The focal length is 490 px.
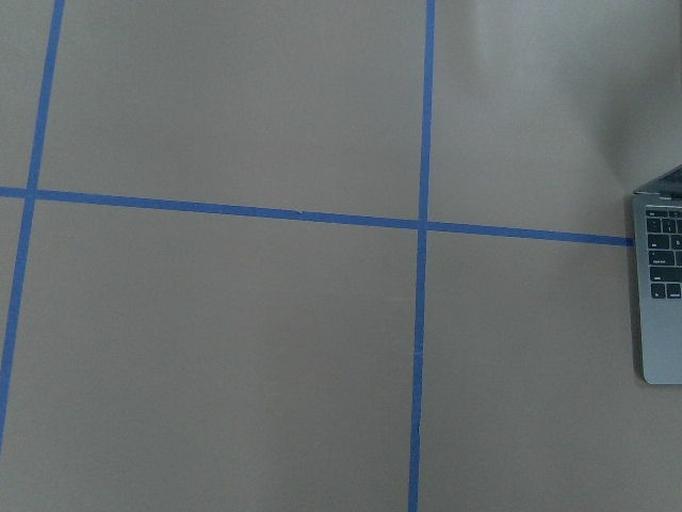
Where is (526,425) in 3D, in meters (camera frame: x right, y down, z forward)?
(0.196, 0.176, 0.521)

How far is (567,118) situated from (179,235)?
45.2 cm

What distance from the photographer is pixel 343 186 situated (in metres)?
0.530

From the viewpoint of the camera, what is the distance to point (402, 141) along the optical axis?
21.40 inches

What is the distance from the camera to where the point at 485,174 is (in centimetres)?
55.0

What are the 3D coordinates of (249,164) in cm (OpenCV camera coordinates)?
(-9.6, -9.8, 52.1)

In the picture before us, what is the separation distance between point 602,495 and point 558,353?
15.4 cm

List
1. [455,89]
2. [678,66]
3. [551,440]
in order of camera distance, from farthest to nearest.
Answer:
[678,66] → [455,89] → [551,440]

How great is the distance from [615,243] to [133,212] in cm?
52.4

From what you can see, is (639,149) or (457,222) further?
(639,149)

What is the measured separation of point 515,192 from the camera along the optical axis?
55.1cm

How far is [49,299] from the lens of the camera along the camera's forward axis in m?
0.482

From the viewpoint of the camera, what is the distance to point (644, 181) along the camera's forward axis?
57.2 cm

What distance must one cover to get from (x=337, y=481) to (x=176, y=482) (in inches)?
6.13

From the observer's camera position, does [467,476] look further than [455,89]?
No

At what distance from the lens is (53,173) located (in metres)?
0.497

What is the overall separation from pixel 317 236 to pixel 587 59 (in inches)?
15.19

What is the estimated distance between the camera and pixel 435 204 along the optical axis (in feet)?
1.769

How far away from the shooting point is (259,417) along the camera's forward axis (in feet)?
1.611

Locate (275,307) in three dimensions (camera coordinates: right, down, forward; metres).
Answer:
(-0.067, 0.051, 0.506)

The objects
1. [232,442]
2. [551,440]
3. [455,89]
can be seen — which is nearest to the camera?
[232,442]

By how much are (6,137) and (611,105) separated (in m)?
0.661

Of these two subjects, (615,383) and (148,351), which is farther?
(615,383)
